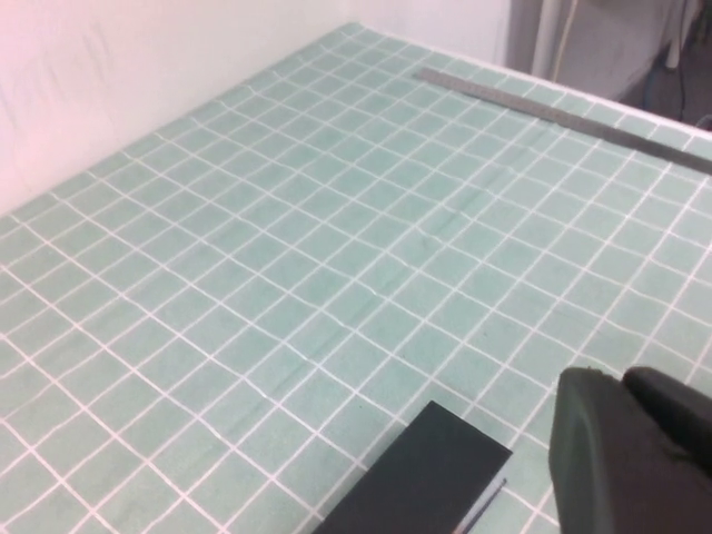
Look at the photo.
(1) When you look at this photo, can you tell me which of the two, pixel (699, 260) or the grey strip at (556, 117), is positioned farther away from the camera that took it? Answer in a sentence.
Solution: The farther one is the grey strip at (556, 117).
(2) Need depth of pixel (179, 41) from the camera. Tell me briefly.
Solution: 30.5 inches, roughly.
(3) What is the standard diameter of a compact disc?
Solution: A standard compact disc has a diameter of 120 millimetres.
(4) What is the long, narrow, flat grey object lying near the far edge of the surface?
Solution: A grey strip, resembling a metal ruler
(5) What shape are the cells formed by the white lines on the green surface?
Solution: Squares
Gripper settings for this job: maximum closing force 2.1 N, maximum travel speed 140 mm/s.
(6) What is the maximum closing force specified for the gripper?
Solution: The maximum closing force specified is 2.1 N.
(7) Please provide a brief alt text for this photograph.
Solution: A dark box-like object rests on a green gridded surface near the dark fingers of a gripper.
